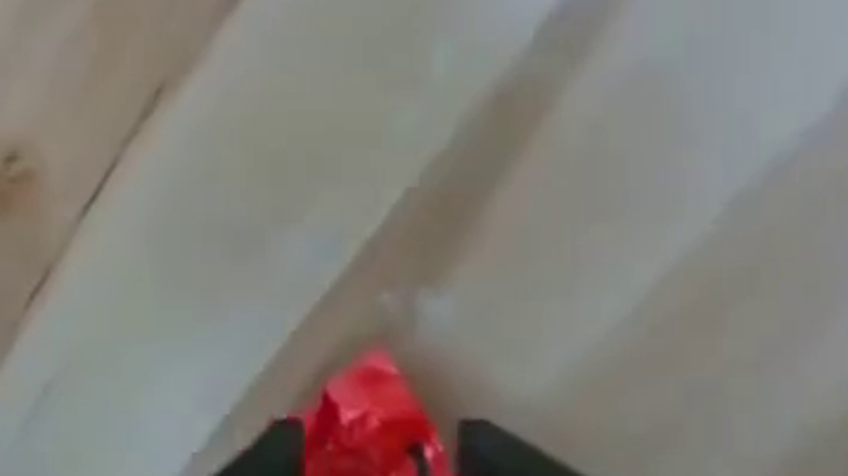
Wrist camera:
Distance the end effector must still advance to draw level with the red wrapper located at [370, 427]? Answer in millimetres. 27 mm or so.
